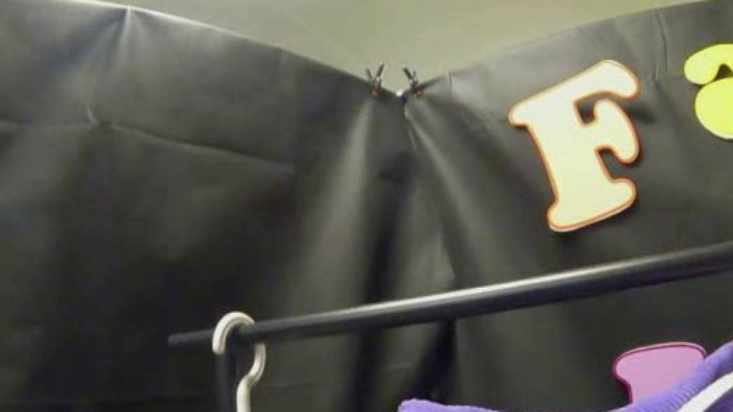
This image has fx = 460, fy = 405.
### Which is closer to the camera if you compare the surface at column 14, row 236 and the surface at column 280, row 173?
the surface at column 14, row 236

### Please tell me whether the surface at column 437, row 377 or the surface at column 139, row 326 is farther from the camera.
the surface at column 437, row 377

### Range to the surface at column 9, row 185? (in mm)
386 mm

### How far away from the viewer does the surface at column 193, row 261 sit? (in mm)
511 mm

